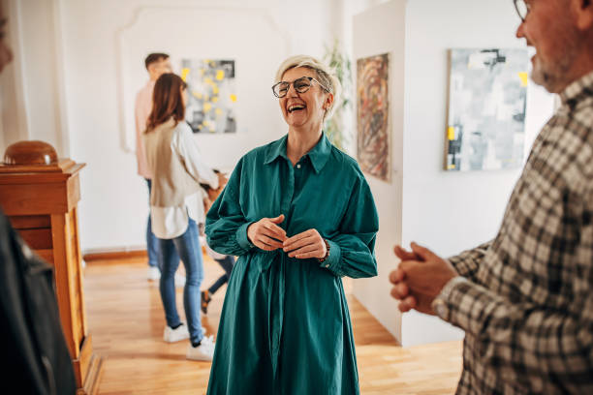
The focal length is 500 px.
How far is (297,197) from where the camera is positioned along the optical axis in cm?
183

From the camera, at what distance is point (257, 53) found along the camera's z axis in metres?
5.58

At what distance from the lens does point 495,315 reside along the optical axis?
93 cm

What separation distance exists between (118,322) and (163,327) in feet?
1.25

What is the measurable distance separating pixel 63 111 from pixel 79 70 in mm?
467

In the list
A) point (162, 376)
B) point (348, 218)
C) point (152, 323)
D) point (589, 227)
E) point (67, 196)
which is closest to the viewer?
point (589, 227)

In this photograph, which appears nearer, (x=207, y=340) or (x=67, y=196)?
(x=67, y=196)

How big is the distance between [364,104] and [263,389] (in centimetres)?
245

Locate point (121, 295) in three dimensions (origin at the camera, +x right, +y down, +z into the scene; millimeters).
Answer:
(-1552, 873, 4469)

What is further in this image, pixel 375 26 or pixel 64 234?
pixel 375 26

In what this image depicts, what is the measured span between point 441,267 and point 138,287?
13.3 ft

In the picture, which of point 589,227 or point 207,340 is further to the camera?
point 207,340

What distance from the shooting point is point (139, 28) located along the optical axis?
5250 mm

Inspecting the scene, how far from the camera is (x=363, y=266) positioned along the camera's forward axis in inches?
72.3

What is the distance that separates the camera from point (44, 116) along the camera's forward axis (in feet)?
16.6

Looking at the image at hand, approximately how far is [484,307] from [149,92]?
4.29 metres

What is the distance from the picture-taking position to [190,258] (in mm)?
3332

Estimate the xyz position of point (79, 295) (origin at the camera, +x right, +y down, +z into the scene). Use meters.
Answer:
(-1.24, 0.56, 2.89)

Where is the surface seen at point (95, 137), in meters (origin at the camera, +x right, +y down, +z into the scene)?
(-2.11, -0.63, 5.29)

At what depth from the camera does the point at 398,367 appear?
10.2ft

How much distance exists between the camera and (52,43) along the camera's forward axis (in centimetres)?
501

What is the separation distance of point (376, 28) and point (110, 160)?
3235 mm

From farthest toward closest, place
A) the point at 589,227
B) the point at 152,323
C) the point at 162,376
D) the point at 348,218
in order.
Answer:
the point at 152,323 > the point at 162,376 > the point at 348,218 > the point at 589,227
